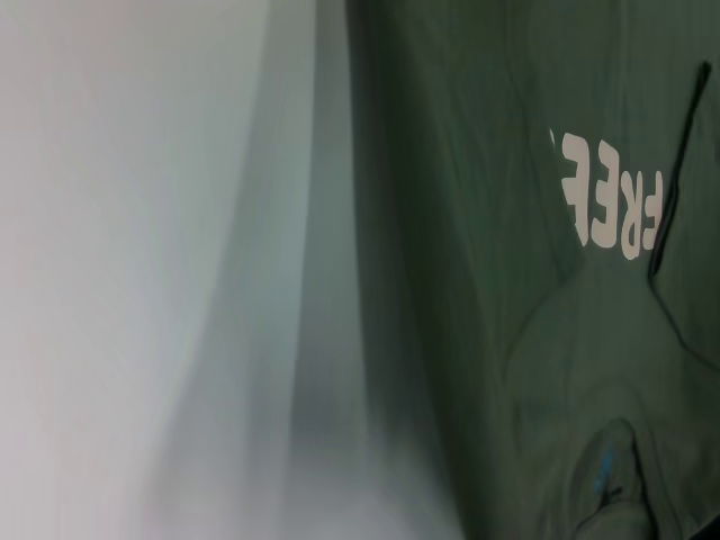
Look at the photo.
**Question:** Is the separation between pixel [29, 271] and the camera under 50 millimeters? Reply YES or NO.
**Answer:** NO

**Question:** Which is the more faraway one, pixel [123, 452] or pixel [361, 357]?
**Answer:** Pixel [361, 357] is farther.

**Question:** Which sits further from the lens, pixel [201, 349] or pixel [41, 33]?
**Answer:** Pixel [201, 349].

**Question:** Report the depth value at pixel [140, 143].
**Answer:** Pixel [140, 143] sits about 152 millimeters away.

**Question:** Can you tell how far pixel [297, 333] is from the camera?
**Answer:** It's roughly 191 millimeters from the lens.

